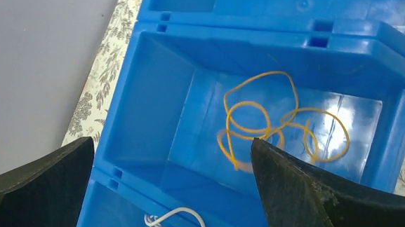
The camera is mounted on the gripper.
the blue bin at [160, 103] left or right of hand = left
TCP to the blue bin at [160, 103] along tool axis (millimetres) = 128
